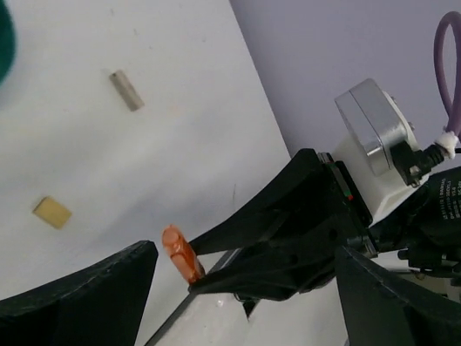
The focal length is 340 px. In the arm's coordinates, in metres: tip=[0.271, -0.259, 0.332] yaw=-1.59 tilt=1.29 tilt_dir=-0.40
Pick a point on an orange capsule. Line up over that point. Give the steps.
Orange capsule: pixel (179, 248)
Where the gripper would land: (1, 268)
Error right in the image ≈ 0.025 m
Error up in the image ≈ 0.007 m
Image right, in the arm's axes = (cos(yaw), sin(yaw)) = (cos(-1.59), sin(-1.59)) = (-0.019, -1.000)
Image up, in the arm's axes = (-sin(yaw), cos(yaw)) = (1.000, -0.019)
Move = error right * image right + error up * image up = 0.025 * (-0.019, -1.000) + 0.007 * (1.000, -0.019) = (0.007, -0.025) m
Target = tip + move = (0.271, -0.259) + (0.007, -0.025) = (0.278, -0.284) m
Length of the move = sqrt(0.007^2 + (-0.025)^2) = 0.026 m
Lined up to begin with (within 0.02 m)? 0.026 >= 0.02, so no
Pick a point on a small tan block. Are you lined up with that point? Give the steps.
Small tan block: pixel (50, 211)
Where the gripper would land: (1, 268)
Error right in the image ≈ 0.033 m
Error up in the image ≈ 0.065 m
Image right, in the arm's axes = (cos(yaw), sin(yaw)) = (cos(-1.59), sin(-1.59)) = (-0.019, -1.000)
Image up, in the arm's axes = (-sin(yaw), cos(yaw)) = (1.000, -0.019)
Move = error right * image right + error up * image up = 0.033 * (-0.019, -1.000) + 0.065 * (1.000, -0.019) = (0.064, -0.034) m
Target = tip + move = (0.271, -0.259) + (0.064, -0.034) = (0.335, -0.293) m
Length of the move = sqrt(0.064^2 + (-0.034)^2) = 0.072 m
Lined up (within 0.02 m)? 0.072 >= 0.02, so no
